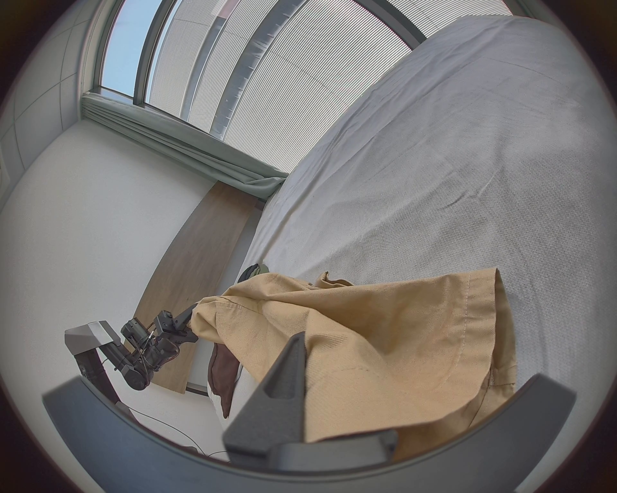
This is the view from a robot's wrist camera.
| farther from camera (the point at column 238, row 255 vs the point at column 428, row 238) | point at column 238, row 255 |
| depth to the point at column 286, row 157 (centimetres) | 116.9 |
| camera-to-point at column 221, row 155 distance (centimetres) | 106.5 |
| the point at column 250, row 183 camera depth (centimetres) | 120.5 |
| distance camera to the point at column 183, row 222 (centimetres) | 99.4 |
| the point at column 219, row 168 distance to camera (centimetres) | 112.1 |
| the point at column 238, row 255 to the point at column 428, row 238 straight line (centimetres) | 116.0 |
